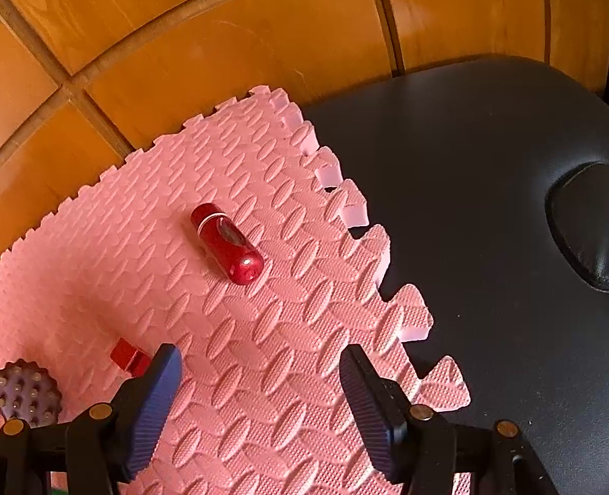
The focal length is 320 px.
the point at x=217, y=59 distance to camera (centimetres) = 31.6
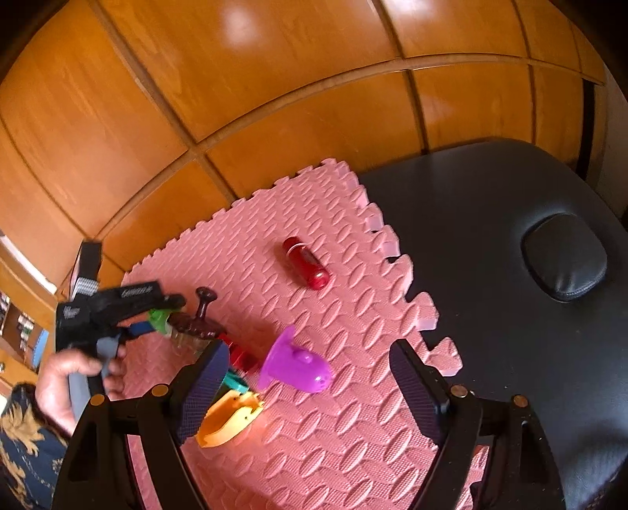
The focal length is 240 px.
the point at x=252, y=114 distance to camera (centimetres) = 32.2
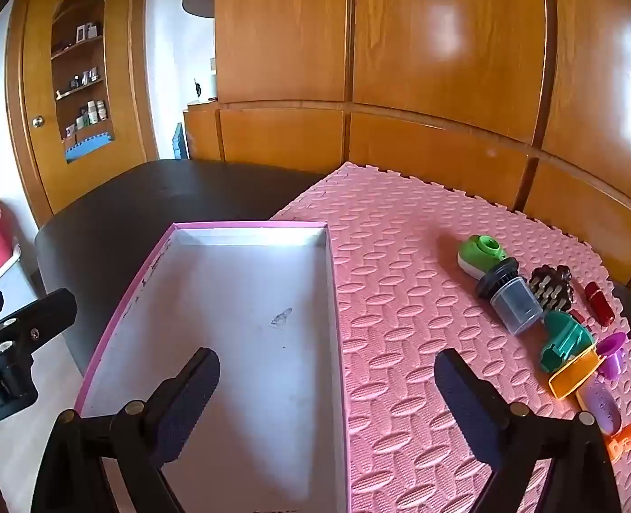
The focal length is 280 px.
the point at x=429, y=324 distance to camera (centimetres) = 23.6
